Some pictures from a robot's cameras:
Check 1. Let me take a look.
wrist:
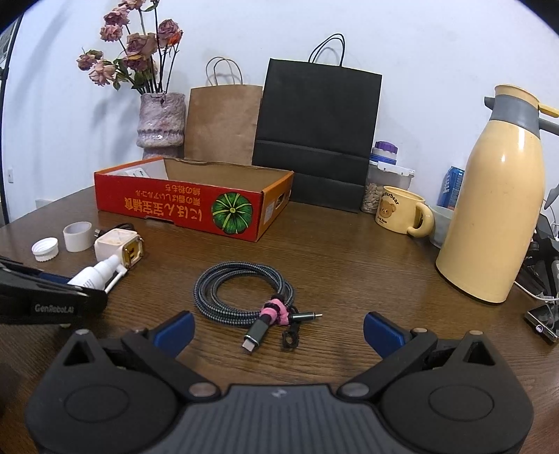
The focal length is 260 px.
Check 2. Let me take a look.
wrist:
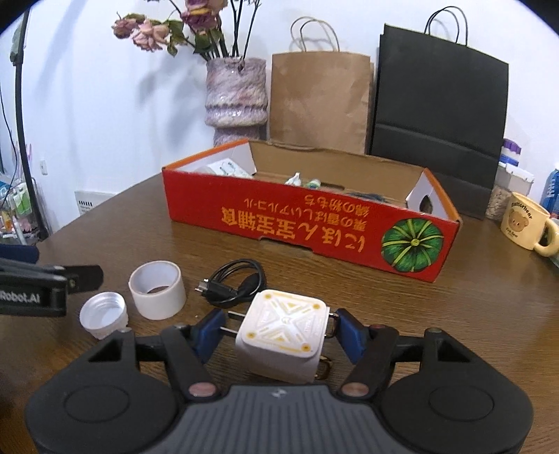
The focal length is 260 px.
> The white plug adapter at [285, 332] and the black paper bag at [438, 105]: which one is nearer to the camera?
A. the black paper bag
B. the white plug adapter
B
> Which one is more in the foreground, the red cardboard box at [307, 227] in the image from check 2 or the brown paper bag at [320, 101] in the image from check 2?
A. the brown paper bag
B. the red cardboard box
B
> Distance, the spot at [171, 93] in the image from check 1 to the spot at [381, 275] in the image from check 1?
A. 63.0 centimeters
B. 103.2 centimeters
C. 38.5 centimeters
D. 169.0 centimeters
A
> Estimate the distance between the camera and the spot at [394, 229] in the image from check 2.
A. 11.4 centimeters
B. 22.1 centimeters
B
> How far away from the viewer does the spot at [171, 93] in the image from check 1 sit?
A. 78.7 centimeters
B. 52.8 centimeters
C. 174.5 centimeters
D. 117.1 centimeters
B
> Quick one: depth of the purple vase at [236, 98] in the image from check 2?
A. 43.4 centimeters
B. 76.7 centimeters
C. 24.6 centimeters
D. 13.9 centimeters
A
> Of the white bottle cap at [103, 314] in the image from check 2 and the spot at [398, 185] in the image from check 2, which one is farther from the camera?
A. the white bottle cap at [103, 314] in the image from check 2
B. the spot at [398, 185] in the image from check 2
B
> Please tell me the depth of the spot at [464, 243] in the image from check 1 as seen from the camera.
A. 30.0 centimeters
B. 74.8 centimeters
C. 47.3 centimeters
A
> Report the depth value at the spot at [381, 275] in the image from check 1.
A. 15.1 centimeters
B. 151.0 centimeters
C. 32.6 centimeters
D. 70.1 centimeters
C
